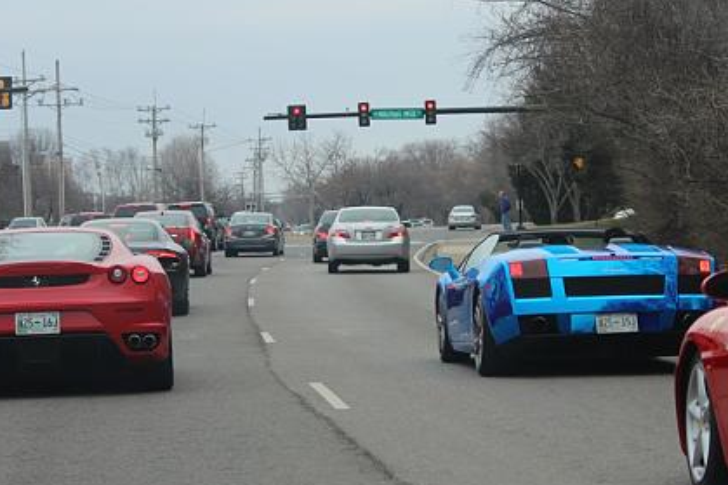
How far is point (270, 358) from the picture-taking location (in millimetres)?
18113

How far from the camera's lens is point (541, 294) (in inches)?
564

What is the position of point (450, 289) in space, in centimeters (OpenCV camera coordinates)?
(80, 43, 1623)

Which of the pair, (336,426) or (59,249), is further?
(59,249)

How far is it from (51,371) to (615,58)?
20856 millimetres

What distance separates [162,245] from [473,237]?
171 feet

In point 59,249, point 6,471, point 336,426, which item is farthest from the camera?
point 59,249

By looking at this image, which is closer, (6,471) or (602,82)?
(6,471)

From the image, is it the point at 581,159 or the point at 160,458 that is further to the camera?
the point at 581,159

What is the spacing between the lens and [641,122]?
104 feet

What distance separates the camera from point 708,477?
27.6 feet

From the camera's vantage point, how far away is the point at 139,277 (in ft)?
45.9

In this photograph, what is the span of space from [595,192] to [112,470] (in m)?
52.8

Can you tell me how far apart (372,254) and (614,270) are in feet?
84.6

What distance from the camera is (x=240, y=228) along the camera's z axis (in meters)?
55.1

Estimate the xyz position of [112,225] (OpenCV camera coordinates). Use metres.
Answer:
(-3.63, -0.25, 25.61)

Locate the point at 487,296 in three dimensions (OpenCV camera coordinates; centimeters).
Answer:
(102, 44, 1455)

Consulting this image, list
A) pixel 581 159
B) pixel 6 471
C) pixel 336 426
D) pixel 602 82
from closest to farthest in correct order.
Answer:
pixel 6 471
pixel 336 426
pixel 602 82
pixel 581 159

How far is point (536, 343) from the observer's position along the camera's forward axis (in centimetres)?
1446

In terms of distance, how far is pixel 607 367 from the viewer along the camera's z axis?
15844mm

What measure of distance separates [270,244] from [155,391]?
40.8 m

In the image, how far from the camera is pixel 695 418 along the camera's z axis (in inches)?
341

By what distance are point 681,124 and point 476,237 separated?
46889 millimetres
